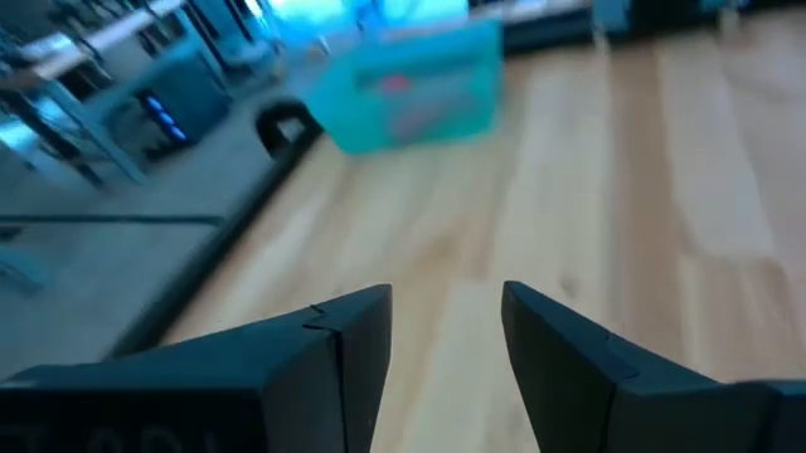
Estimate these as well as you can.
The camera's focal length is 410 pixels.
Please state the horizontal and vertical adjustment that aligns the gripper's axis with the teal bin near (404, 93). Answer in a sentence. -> The offset is 13 millimetres to the left and 46 millimetres up.
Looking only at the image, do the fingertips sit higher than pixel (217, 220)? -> No.
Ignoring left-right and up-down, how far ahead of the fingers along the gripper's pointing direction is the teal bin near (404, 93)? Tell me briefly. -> Still 306 millimetres.
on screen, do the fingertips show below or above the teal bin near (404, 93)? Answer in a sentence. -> In the image, the fingertips are below the teal bin near (404, 93).
